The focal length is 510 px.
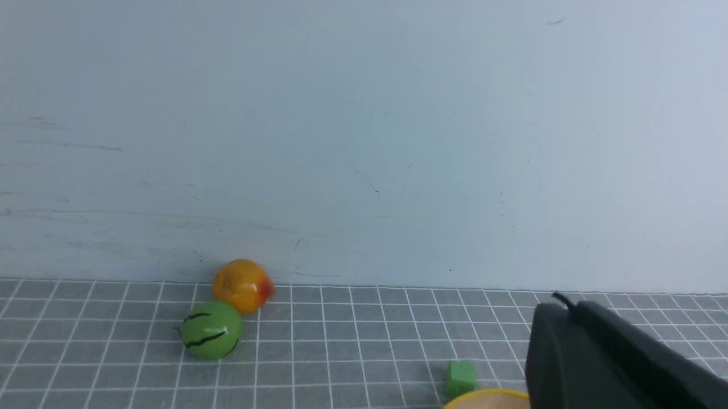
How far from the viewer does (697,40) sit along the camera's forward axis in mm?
674

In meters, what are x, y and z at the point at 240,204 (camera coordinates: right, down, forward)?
(-0.176, -0.009, 0.719)

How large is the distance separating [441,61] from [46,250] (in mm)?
597

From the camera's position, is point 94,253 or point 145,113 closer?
point 145,113

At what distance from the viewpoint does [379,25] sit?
604 millimetres

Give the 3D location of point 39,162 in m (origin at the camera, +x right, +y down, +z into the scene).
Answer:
(-0.409, -0.061, 0.646)

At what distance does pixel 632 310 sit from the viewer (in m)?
0.920

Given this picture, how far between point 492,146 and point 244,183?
34.8 centimetres

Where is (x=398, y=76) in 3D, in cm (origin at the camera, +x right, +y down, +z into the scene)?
(4.0, -16.8, 64.3)

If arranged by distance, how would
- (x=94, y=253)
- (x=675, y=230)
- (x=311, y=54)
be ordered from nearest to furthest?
(x=311, y=54) < (x=94, y=253) < (x=675, y=230)

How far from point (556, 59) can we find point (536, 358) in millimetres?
629

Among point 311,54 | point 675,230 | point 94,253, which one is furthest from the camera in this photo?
point 675,230

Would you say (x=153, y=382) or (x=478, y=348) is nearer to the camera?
(x=153, y=382)

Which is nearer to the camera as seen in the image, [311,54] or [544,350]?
[544,350]

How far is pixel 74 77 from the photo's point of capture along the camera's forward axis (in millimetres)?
593

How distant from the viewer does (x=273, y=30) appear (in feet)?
1.934

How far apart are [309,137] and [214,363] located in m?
0.319

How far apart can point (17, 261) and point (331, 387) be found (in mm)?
474

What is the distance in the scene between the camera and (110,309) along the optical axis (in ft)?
2.340

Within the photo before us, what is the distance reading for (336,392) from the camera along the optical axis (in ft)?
2.187

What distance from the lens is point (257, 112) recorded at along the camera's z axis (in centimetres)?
64.4

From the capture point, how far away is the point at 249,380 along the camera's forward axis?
656mm

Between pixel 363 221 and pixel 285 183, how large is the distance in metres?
0.134
